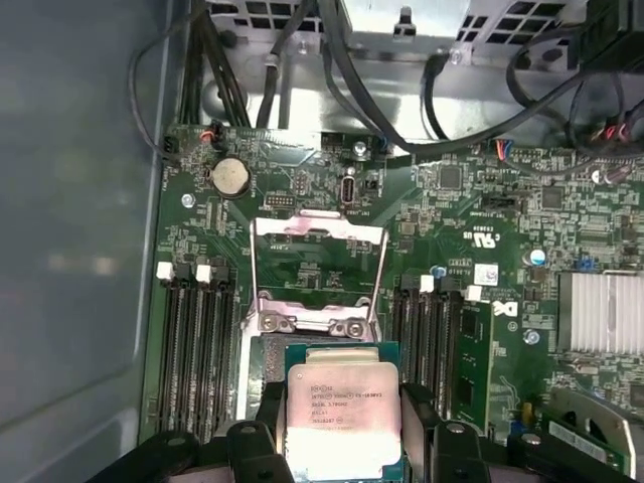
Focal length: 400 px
The estimated depth of the spot at <566, 460> from the camera is 97 millimeters.
Of the two, the spot at <571, 58> and the spot at <41, 335>, the one nearest the camera is the spot at <41, 335>.
Checking the spot at <71, 198> against the spot at <243, 71>, the one with less depth is the spot at <71, 198>.
